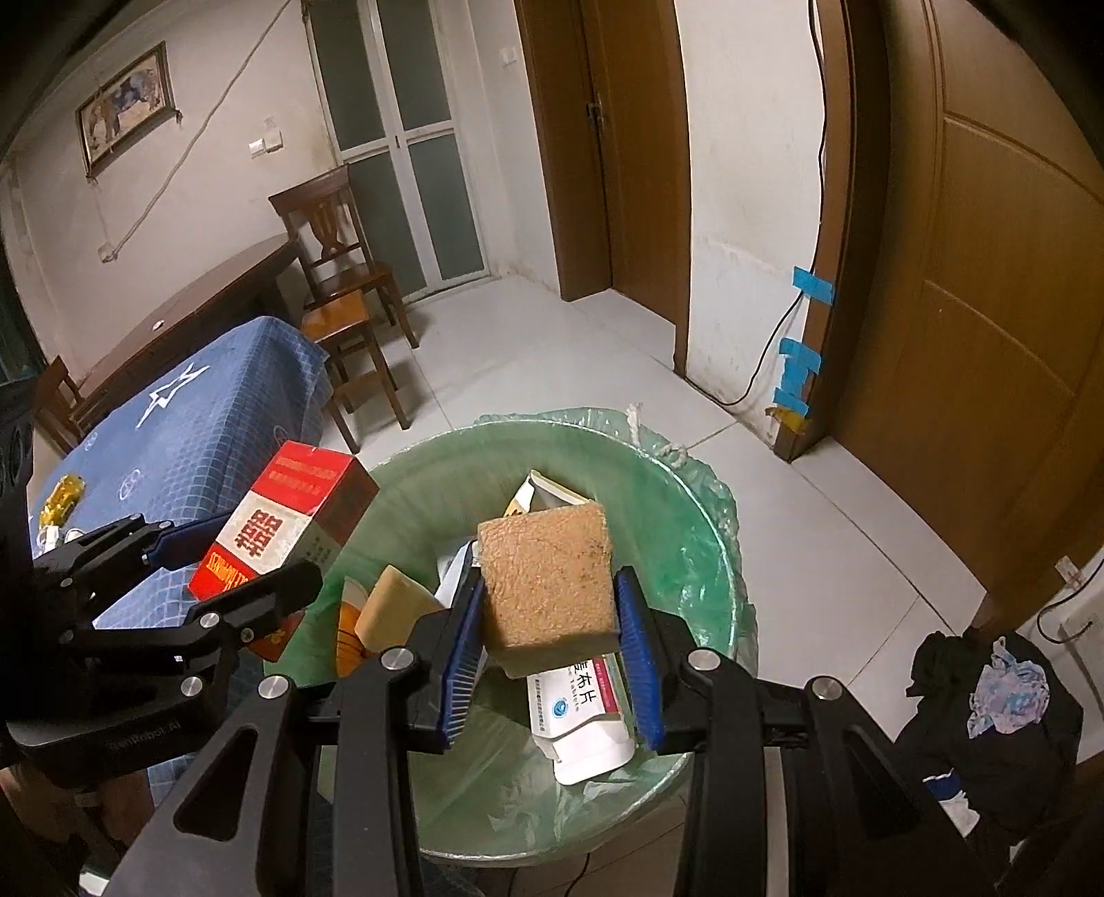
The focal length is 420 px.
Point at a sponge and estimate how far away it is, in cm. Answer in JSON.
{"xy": [550, 615], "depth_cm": 10.9}
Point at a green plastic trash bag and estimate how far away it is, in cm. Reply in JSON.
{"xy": [450, 481], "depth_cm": 28.7}
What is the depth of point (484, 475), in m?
0.288
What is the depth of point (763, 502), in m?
1.151
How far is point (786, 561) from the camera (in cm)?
101.6
